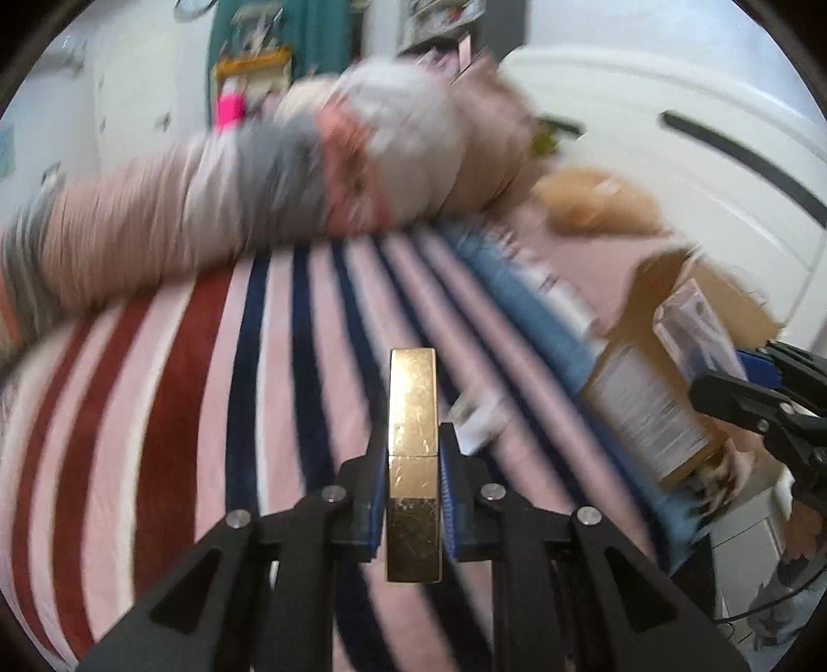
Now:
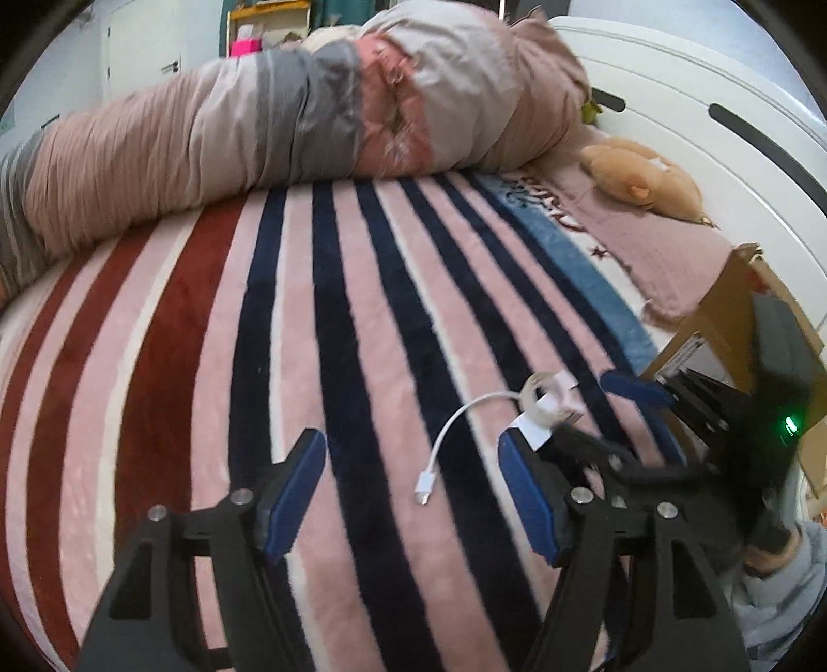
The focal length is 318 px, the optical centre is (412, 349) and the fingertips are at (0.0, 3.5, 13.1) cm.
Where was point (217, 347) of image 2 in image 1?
[216, 389]
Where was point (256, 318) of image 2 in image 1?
[245, 366]
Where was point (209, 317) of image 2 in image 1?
[209, 367]
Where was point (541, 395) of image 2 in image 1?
[473, 411]
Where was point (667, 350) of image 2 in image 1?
[599, 363]
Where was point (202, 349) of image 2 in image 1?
[204, 391]
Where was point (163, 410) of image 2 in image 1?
[174, 438]
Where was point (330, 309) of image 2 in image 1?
[304, 356]
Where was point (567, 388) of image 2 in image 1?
[495, 403]
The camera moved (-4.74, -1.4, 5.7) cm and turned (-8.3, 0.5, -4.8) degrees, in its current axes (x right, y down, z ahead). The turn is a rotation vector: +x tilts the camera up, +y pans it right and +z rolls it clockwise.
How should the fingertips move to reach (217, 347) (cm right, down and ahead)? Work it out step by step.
Same point in image 1: (216, 389)
Lens distortion: too large to triangulate
Estimated depth ≈ 22.6 cm
Right of the camera ≈ -16.0 cm
Down from the camera ≈ -0.2 cm
Offset = (right, down, depth) − fingertips = (-16.0, -0.2, 22.6) − (0.0, 3.5, 13.1) = (-16.0, -3.7, 9.5) cm
If I closed now, would that point be between the fingertips? no
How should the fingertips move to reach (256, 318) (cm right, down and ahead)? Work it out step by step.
Same point in image 1: (245, 366)
Lens distortion: too large to triangulate
Estimated depth ≈ 25.2 cm
Right of the camera ≈ -13.6 cm
Down from the camera ≈ -2.7 cm
Offset = (right, down, depth) − fingertips = (-13.6, -2.7, 25.2) − (0.0, 3.5, 13.1) = (-13.6, -6.2, 12.1) cm
If I closed now, would that point be between the fingertips? no
